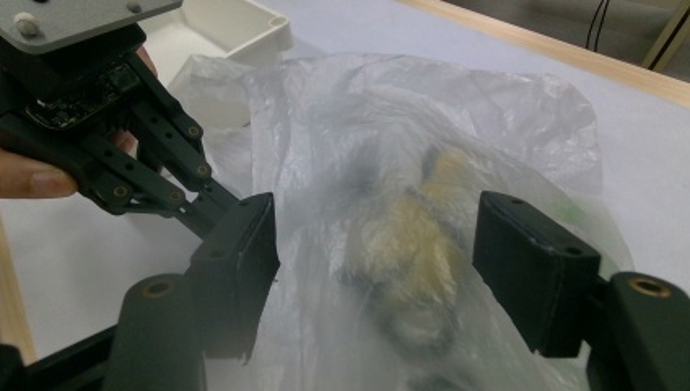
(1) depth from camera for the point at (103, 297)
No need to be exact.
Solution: 26 cm
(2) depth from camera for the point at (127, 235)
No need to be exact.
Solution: 29 cm
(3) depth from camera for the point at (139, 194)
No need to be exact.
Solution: 17 cm
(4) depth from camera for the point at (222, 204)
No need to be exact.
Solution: 19 cm
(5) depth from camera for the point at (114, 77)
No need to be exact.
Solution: 17 cm
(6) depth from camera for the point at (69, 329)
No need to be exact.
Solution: 25 cm
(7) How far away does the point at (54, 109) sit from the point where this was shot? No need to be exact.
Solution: 15 cm
